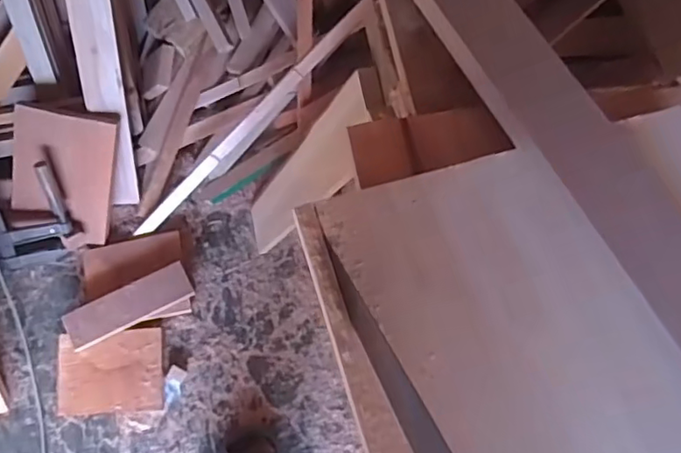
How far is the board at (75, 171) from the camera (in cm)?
120.2
